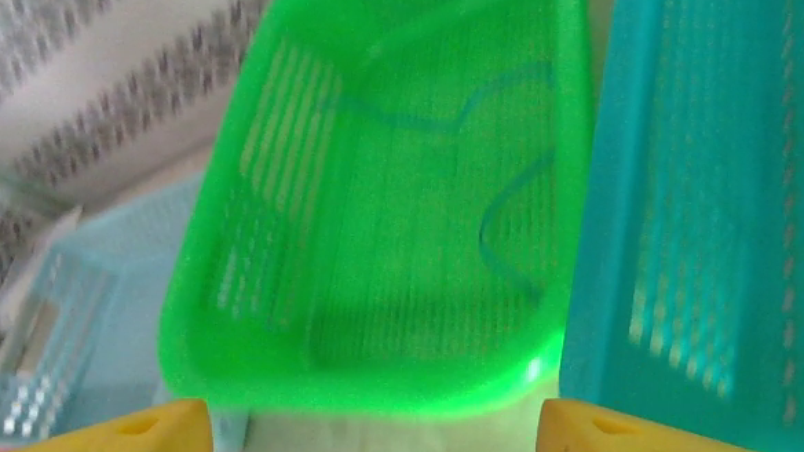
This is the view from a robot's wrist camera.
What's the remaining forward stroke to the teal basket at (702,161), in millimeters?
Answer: 137 millimeters
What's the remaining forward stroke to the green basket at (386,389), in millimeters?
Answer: 93 millimeters
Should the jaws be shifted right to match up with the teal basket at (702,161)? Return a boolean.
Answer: true
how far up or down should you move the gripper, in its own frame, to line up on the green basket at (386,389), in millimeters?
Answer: 78 millimeters down
